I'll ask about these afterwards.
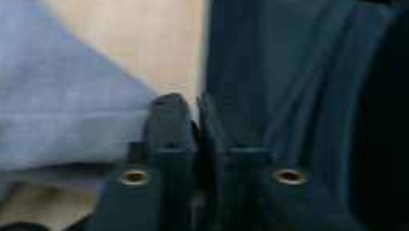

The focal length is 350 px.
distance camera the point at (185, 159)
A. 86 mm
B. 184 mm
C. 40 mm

A

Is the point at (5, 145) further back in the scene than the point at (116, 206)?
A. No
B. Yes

B

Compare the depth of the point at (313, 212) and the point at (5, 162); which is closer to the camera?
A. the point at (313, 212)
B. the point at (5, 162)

A

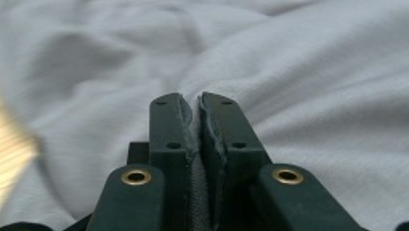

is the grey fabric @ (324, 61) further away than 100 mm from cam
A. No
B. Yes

B

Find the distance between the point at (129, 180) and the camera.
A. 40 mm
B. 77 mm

B

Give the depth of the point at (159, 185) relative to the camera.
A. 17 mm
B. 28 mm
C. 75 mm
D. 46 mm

C

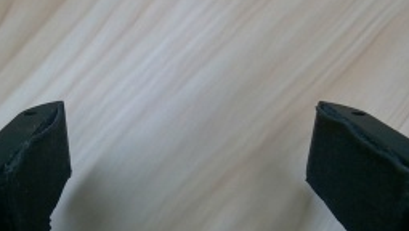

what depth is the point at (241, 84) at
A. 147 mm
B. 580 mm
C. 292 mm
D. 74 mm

A

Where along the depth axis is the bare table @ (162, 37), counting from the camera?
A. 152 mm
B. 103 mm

A

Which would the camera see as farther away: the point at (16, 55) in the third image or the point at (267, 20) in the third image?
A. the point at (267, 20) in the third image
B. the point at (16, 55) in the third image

A

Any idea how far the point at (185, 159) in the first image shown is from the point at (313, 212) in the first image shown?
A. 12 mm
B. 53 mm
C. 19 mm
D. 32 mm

D

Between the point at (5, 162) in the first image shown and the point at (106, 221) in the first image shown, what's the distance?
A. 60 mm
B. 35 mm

A

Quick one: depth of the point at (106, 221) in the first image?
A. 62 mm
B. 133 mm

A

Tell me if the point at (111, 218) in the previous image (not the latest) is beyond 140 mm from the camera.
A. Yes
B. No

B

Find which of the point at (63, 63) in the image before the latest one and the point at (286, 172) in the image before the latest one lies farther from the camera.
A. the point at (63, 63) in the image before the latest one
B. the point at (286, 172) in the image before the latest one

A

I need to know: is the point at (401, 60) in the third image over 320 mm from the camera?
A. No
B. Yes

A

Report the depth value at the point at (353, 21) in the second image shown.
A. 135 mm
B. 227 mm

B

